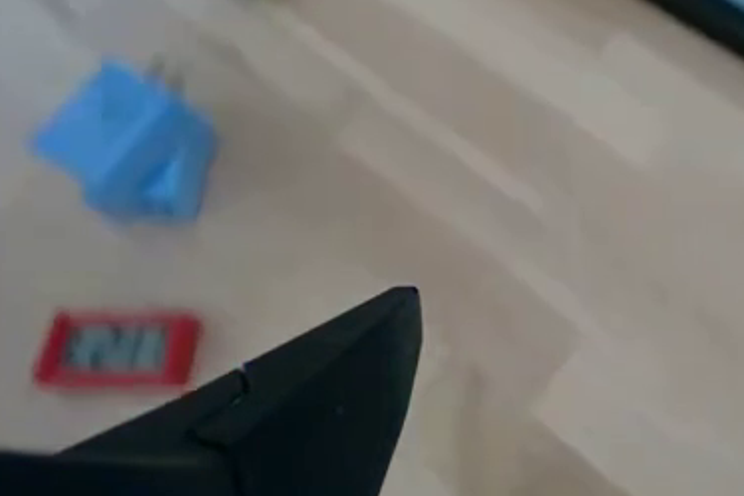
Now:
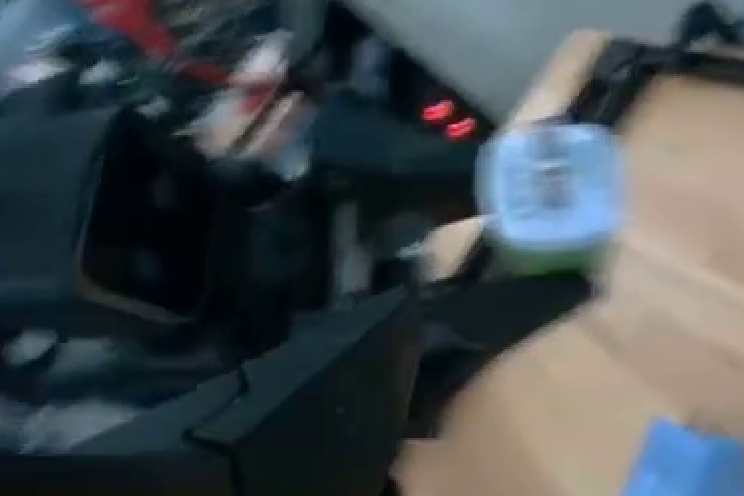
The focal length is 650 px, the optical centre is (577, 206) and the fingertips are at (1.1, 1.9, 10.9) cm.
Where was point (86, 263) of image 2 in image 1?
out of view
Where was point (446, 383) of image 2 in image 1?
out of view
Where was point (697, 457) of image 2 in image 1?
[145, 104]
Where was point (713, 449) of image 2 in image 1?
[165, 101]
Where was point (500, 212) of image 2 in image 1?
out of view
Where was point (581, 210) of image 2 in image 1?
out of view
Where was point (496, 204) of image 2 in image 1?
out of view
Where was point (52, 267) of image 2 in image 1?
out of view
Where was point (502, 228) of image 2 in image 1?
out of view
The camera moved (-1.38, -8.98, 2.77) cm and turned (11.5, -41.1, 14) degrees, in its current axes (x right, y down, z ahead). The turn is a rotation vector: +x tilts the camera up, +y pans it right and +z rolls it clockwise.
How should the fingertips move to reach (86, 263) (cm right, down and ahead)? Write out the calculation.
Same point in image 1: out of view, so can't triangulate
Depth by eye ≈ 14.5 cm
Right of the camera = (x - centre x) * depth / focal length = (86 - 577) * 14.5 / 650 = -11.0 cm
Down from the camera = (y - centre y) * depth / focal length = (263 - 206) * 14.5 / 650 = 1.3 cm
From the fingertips = (right, down, depth) - fingertips = (-11.0, 1.3, 14.5) - (1.1, 1.9, 10.9) = (-12.1, -0.6, 3.6) cm
Between the fingers? no
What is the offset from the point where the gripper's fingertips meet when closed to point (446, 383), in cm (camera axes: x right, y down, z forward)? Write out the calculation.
Same point in image 1: out of view, so can't triangulate
Depth by eye ≈ 19.4 cm
Right of the camera = (x - centre x) * depth / focal length = (446 - 577) * 19.4 / 650 = -3.9 cm
Down from the camera = (y - centre y) * depth / focal length = (383 - 206) * 19.4 / 650 = 5.3 cm
From the fingertips = (right, down, depth) - fingertips = (-3.9, 5.3, 19.4) - (1.1, 1.9, 10.9) = (-5.0, 3.4, 8.5) cm
Between the fingers? no
